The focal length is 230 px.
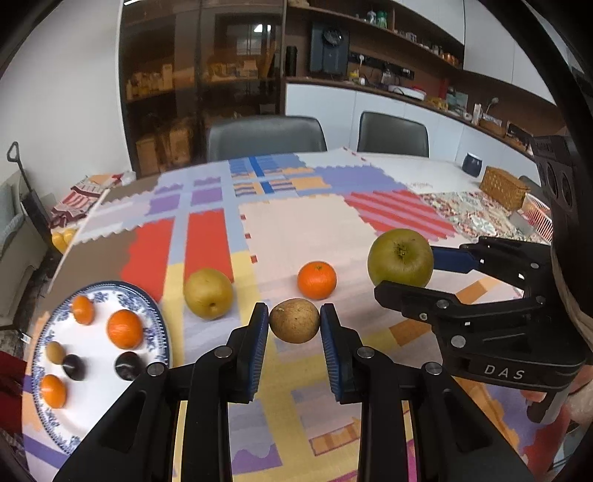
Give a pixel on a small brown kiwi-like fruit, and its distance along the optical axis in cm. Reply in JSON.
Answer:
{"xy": [294, 321], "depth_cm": 10.9}

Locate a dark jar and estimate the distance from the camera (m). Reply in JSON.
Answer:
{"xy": [472, 164], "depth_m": 0.693}

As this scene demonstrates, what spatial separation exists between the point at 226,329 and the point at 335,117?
1203 mm

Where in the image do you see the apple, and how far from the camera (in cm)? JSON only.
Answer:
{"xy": [400, 258], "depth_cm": 13.8}

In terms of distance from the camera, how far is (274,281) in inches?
10.13

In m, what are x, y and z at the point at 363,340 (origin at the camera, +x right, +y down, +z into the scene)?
(0.067, 0.086, 0.203)

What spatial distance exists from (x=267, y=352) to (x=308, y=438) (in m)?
0.086

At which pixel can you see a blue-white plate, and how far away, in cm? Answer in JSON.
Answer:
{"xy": [156, 318], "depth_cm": 19.0}

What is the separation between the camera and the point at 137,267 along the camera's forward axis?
0.845 ft

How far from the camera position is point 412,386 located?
62mm

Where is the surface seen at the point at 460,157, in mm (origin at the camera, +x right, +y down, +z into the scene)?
(1490, -851, 1499)

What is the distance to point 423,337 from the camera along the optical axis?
203mm

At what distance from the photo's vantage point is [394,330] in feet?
0.691

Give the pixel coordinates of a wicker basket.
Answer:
[506, 187]

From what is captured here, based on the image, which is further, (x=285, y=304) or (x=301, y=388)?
(x=301, y=388)

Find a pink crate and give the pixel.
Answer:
(539, 215)

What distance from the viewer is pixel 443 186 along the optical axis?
549 millimetres

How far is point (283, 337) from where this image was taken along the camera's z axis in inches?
4.50

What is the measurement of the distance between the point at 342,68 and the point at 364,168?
1.175 metres

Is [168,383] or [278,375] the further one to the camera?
[278,375]

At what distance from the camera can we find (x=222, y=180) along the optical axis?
0.464 m

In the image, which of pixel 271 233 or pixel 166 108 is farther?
pixel 166 108

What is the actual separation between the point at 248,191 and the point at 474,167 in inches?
36.64
